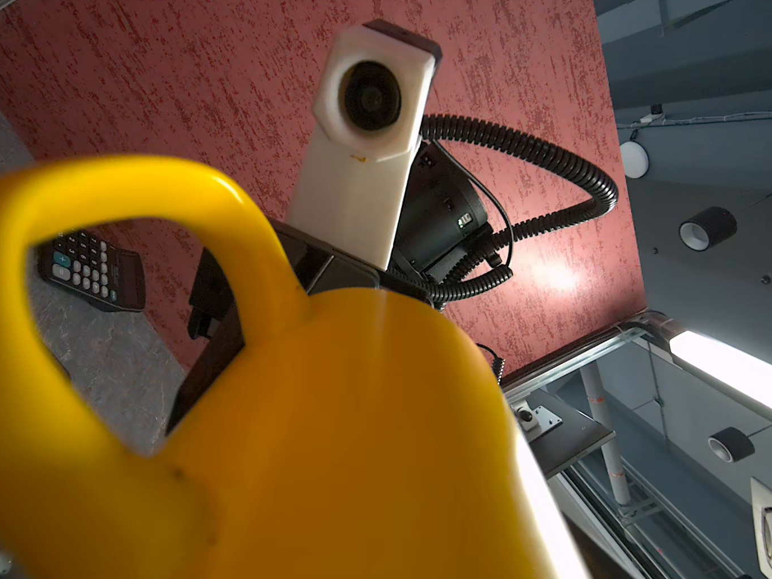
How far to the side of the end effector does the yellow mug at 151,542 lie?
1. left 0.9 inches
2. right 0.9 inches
1
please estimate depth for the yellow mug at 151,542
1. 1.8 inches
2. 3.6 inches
1
